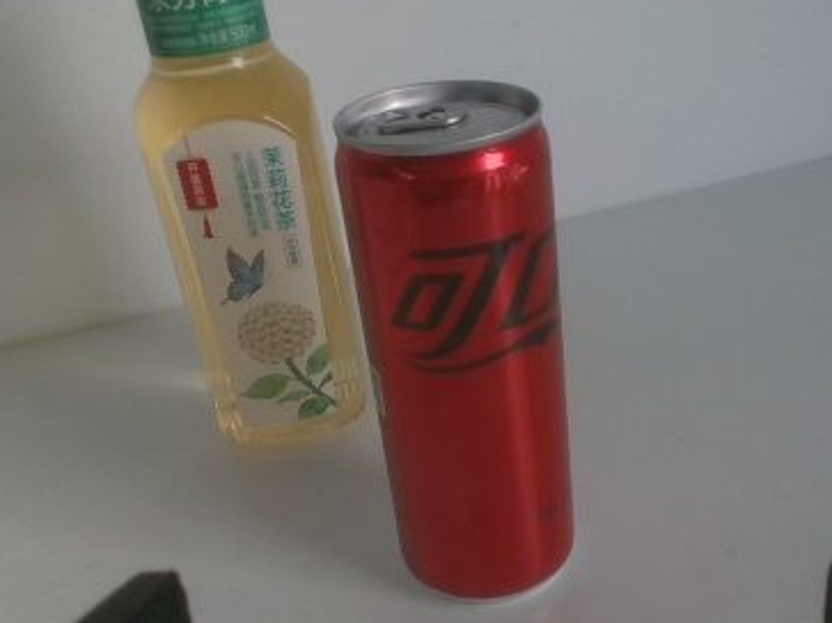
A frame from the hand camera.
Length of the red can, in cm? Leave out the unit. Answer: 15.3
Need to know the nearer one: the red can or the yellow drink bottle. Answer: red can
Is the red can's width under 11 cm? Answer: Yes
